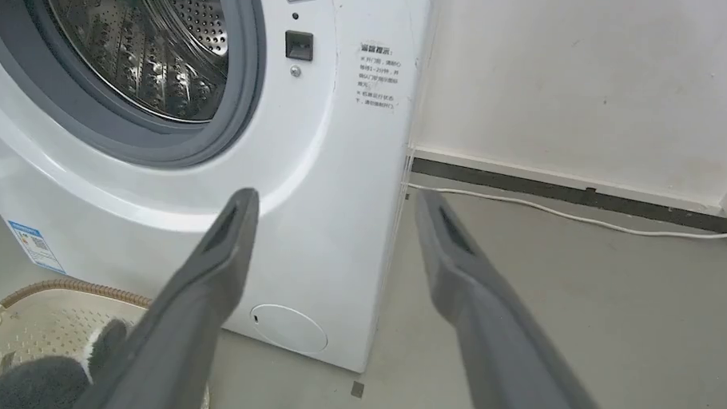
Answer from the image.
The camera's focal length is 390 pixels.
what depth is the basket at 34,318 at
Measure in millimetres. approximately 493 millimetres
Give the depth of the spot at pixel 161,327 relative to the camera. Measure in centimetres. approximately 6.6 centimetres
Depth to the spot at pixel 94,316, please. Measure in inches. approximately 20.3 inches
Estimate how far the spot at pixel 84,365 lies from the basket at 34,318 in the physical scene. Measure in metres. approximately 0.117 metres
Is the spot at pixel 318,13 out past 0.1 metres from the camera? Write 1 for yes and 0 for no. 1
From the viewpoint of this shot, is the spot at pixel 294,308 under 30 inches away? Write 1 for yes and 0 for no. 1
